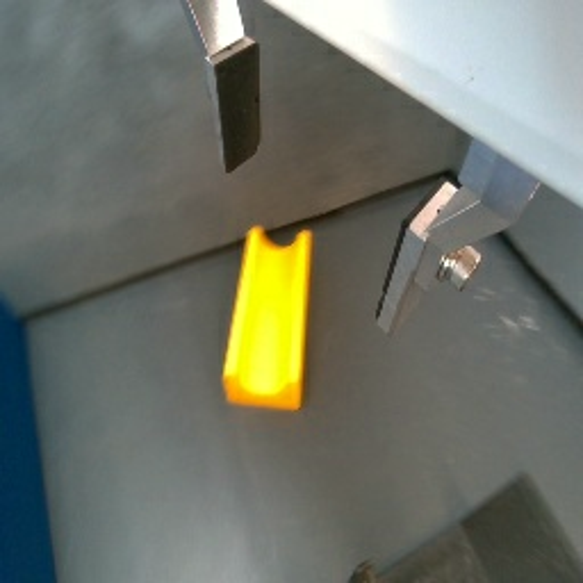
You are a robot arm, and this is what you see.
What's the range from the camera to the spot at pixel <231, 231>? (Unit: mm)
That's 302 millimetres.

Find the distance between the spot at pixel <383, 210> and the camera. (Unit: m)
0.333 metres or so.

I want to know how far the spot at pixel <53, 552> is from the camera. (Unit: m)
It's 0.198 metres away.

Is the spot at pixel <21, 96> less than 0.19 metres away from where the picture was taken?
no

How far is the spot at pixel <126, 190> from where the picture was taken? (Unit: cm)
About 27.9 centimetres.

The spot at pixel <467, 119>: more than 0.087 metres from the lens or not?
no

